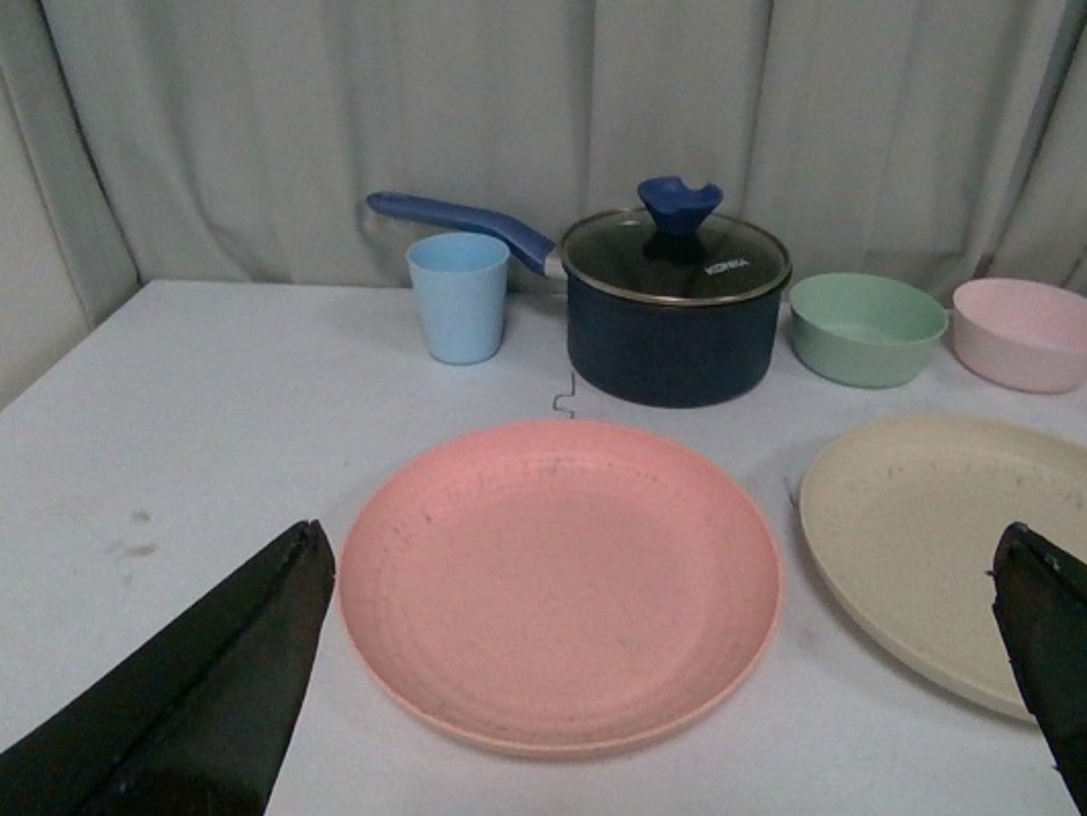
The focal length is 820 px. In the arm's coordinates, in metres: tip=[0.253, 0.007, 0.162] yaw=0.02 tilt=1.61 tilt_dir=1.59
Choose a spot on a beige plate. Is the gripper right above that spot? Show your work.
Beige plate: pixel (910, 500)
Spot straight below the gripper: below the image
Error right in the image ~ 0.209 m
Error up in the image ~ 0.318 m
Image right, in the arm's axes = (cos(yaw), sin(yaw)) = (cos(0.02), sin(0.02)) = (1.000, 0.020)
Image up, in the arm's axes = (-sin(yaw), cos(yaw)) = (-0.020, 1.000)
Move = error right * image right + error up * image up = 0.209 * (1.000, 0.020) + 0.318 * (-0.020, 1.000) = (0.203, 0.322) m
Goal = tip + move = (0.253, 0.007) + (0.203, 0.322) = (0.456, 0.329) m
Distance to move = sqrt(0.203**2 + 0.322**2) = 0.381 m
Lined up (within 0.02 m)? 0.381 >= 0.02, so no
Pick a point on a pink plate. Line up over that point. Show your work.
Pink plate: pixel (560, 585)
Spot straight below the gripper: below the image
Error right in the image ~ -0.003 m
Error up in the image ~ 0.249 m
Image right, in the arm's axes = (cos(yaw), sin(yaw)) = (cos(0.02), sin(0.02)) = (1.000, 0.020)
Image up, in the arm's axes = (-sin(yaw), cos(yaw)) = (-0.020, 1.000)
Move = error right * image right + error up * image up = -0.003 * (1.000, 0.020) + 0.249 * (-0.020, 1.000) = (-0.008, 0.249) m
Goal = tip + move = (0.253, 0.007) + (-0.008, 0.249) = (0.245, 0.256) m
Distance to move = sqrt((-0.008)**2 + 0.249**2) = 0.249 m
Lined up to begin with (within 0.02 m)? 0.249 >= 0.02, so no
